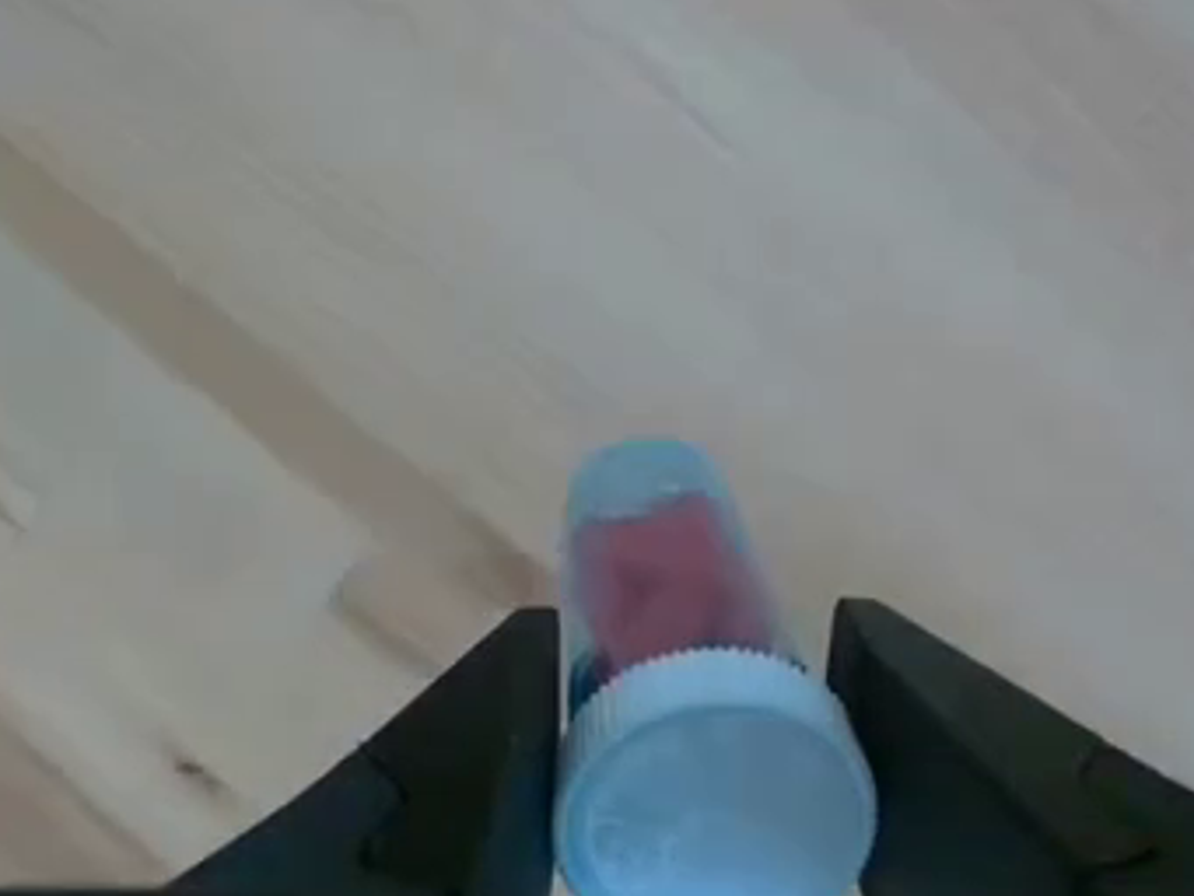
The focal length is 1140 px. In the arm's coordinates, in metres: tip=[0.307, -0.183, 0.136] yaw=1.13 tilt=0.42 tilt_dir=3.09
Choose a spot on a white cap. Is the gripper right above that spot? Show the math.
White cap: pixel (719, 799)
Where the gripper would land: (692, 649)
Error right in the picture ≈ 0.004 m
Error up in the picture ≈ -0.008 m
Picture right, in the arm's axes = (cos(yaw), sin(yaw)) = (cos(1.13), sin(1.13)) = (0.427, 0.904)
Picture up, in the arm's axes = (-sin(yaw), cos(yaw)) = (-0.904, 0.427)
Move = error right × picture right + error up × picture up = 0.004 × (0.427, 0.904) + (-0.008) × (-0.904, 0.427) = (0.009, 0.000) m
Goal = tip + move = (0.307, -0.183) + (0.009, 0.000) = (0.316, -0.183) m
Length of the move = √(0.009² + 0.000²) = 0.009 m
Lined up (within 0.02 m)? 0.009 < 0.02, so yes
